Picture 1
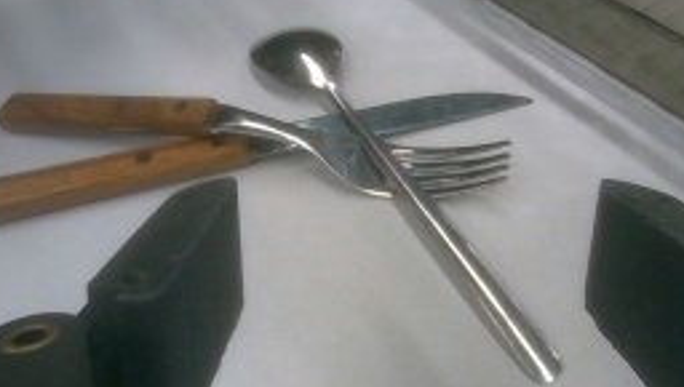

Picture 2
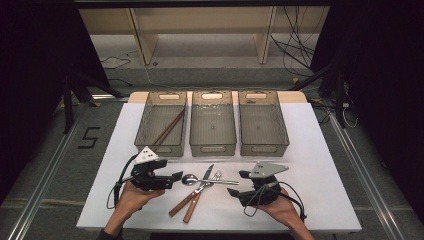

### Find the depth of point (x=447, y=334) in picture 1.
about 16.6 cm

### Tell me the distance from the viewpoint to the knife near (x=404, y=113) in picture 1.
about 21.8 cm

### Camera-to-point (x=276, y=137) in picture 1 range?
about 20.6 cm

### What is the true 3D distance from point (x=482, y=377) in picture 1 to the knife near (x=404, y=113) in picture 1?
about 10.1 cm

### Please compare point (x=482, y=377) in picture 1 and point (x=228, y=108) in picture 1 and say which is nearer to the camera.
point (x=482, y=377) in picture 1

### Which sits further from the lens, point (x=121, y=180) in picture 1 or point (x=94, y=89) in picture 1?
point (x=94, y=89) in picture 1

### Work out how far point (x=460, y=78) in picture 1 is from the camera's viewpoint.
about 23.0 cm

